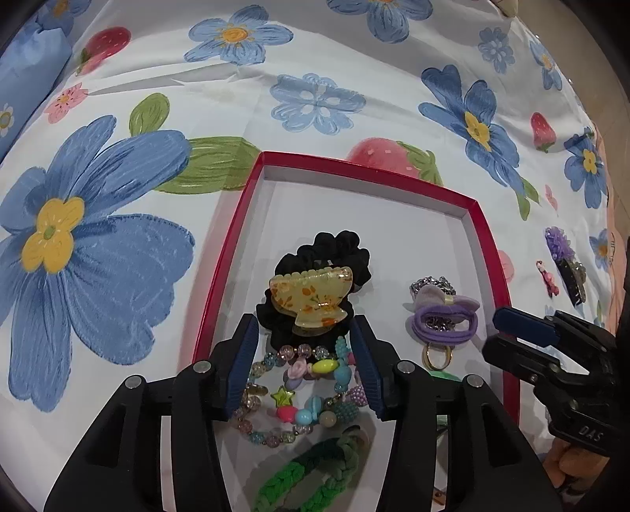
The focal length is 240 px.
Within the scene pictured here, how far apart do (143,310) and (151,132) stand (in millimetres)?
171

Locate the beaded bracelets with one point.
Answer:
[299, 398]

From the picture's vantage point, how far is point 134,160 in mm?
162

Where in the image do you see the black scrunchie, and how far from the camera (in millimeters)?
(335, 248), 153 millimeters

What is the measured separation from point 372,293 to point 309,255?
52 millimetres

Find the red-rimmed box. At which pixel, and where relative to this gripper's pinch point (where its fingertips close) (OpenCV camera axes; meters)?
(232, 252), offset (-0.044, -0.039, 0.017)

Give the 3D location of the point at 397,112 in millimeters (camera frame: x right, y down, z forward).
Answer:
(122, -191, 257)

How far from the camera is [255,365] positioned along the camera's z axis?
12.1 centimetres

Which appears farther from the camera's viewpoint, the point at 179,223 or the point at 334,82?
the point at 334,82

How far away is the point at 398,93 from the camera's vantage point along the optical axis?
0.276 meters

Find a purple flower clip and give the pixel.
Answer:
(559, 242)

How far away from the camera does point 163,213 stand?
15.0 cm

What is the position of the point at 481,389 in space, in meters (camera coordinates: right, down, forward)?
(0.061, 0.045, 0.058)

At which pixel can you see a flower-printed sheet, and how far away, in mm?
(118, 244), 133 mm

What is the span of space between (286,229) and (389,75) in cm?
31.2

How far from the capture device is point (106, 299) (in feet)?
0.383

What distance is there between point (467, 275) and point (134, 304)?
25.6cm

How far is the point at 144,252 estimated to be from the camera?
0.446 ft

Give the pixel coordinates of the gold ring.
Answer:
(437, 357)

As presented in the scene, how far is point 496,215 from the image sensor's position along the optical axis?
22.5 centimetres

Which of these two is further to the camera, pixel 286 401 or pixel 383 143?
pixel 383 143

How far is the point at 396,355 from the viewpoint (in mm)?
83
